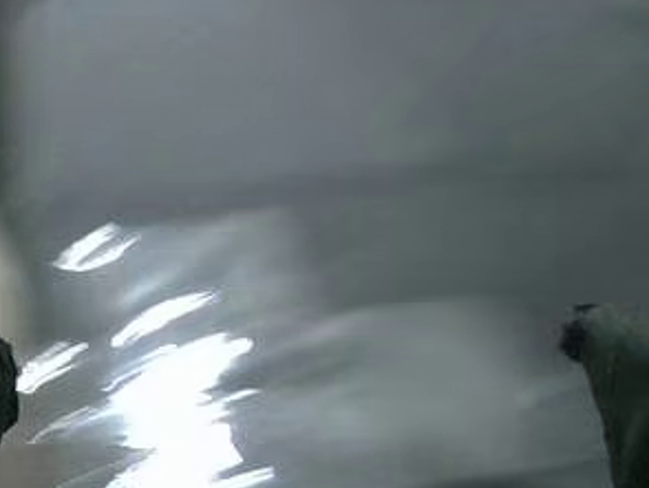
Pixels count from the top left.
(1) Length of the straight line joining the surface at (184, 341) and the surface at (102, 179)? (in cm) Roughly is fine.
Solution: About 9 centimeters.
(2) Range to the surface at (257, 418)? (in cm) Roughly is fine.
Solution: About 21 centimeters.
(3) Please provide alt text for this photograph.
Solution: A blurry close-up of a grey, glossy surface with bright reflections and dark shapes at the edges.
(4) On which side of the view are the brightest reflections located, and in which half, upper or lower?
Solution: The brightest reflections are on the left side, in the lower half of the view.
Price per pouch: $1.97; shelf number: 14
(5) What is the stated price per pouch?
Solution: The stated price per pouch is $1.97.
(6) How far is the point seen at (162, 400) from me, looking through this camera? (in cm) Roughly is fine.
Solution: About 22 centimeters.
(7) Please tell me the depth of the surface at (254, 266) as seen from the camera. (in cm) Roughly is fine.
Solution: About 27 centimeters.
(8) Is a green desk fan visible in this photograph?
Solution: No, there is no green desk fan in view.
